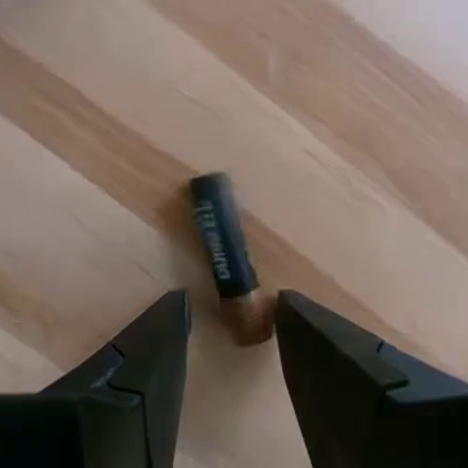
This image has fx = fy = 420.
Input: Sideways move to line up with the copper-tipped battery near [245, 304], please. [meters]
Output: Approximately 0.002 m to the right.
